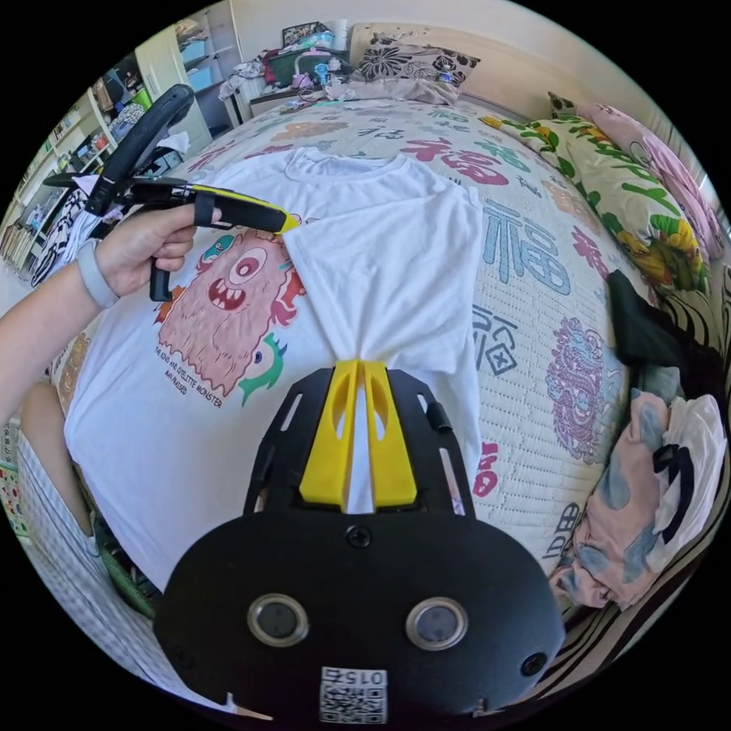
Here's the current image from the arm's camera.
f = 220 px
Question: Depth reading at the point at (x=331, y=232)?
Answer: Looks like 22.0 centimeters.

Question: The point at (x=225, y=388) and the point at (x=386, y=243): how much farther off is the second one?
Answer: Something like 4.2 centimeters.

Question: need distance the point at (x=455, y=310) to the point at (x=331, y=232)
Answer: About 15.9 centimeters.

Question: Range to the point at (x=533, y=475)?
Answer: 15.4 centimeters or so.

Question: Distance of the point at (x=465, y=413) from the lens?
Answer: Approximately 16.6 centimeters.

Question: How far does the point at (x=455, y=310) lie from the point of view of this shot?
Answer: That's 18.6 centimeters.

